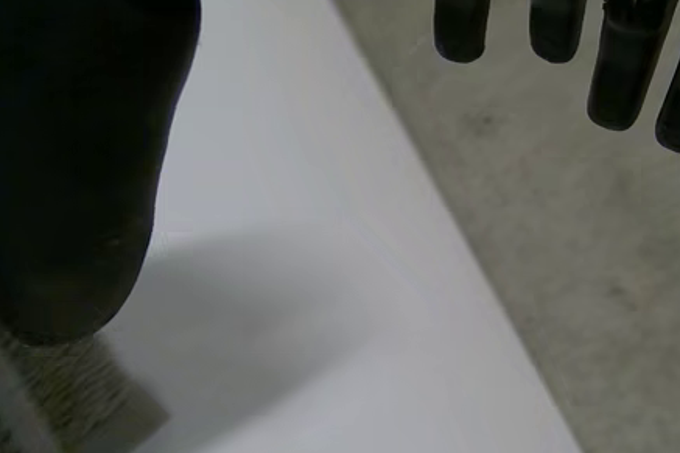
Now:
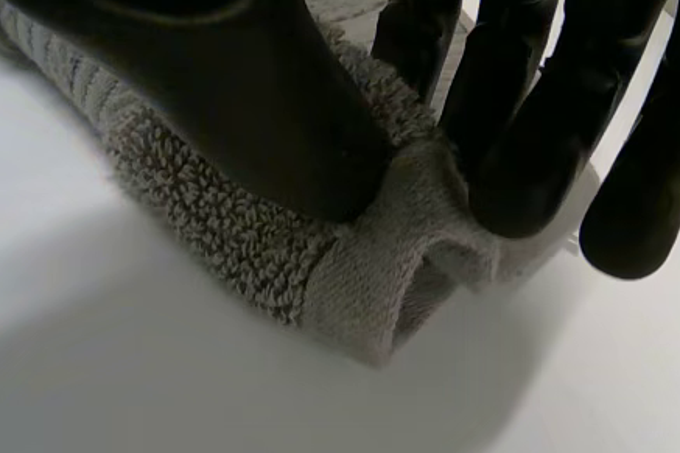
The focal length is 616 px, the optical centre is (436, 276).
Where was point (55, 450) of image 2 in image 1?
out of view
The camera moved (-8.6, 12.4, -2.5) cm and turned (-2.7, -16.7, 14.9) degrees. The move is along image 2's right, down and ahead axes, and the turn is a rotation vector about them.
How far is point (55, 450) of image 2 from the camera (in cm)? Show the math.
Match in image 1: out of view, so can't triangulate
Depth ≈ 11.7 cm
